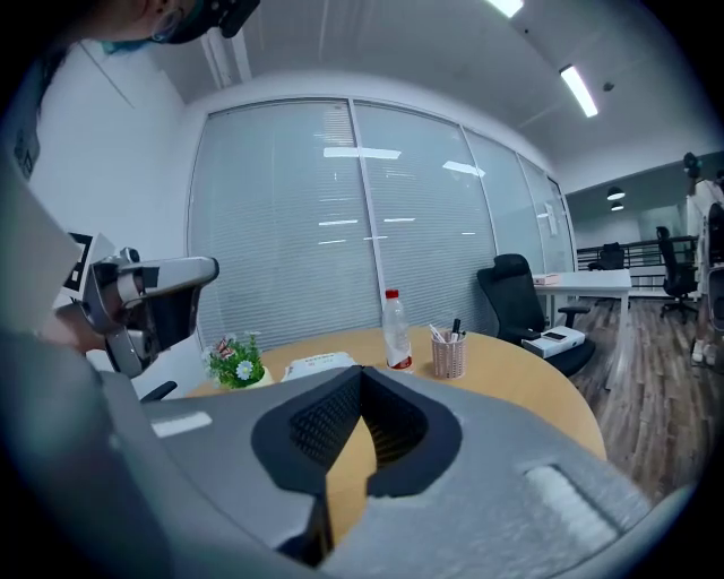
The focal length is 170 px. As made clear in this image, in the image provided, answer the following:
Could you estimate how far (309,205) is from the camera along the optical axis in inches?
34.11

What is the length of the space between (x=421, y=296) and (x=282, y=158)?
1.188 metres

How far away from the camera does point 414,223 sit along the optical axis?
100.7 cm

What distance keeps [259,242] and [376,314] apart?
749 mm

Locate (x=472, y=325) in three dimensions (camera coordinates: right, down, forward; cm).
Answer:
(80.9, 29.8, 111.9)

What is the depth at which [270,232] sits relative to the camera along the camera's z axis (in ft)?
2.694

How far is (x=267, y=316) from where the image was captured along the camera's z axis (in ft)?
2.676

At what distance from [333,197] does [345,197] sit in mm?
71

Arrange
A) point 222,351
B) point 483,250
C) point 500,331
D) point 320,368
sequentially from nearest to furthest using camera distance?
point 222,351 < point 320,368 < point 500,331 < point 483,250

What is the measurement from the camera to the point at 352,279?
0.924 metres

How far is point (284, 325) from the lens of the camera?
2.736 feet

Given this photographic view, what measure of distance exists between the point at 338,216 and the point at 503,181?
1.701 m

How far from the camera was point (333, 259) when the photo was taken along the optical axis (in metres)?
0.899

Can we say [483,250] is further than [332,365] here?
Yes

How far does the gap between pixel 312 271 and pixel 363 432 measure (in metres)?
0.760

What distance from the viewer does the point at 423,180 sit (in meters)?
1.027

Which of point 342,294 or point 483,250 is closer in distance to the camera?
point 342,294

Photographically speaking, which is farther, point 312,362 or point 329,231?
point 329,231

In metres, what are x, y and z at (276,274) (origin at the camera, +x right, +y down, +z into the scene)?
(-0.447, -0.055, 0.830)

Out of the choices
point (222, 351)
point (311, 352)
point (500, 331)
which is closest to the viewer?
point (222, 351)

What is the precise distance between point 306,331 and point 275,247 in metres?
0.476

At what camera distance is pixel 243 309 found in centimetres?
78.7

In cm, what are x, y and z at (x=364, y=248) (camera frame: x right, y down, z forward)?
(1.2, -20.5, 93.9)
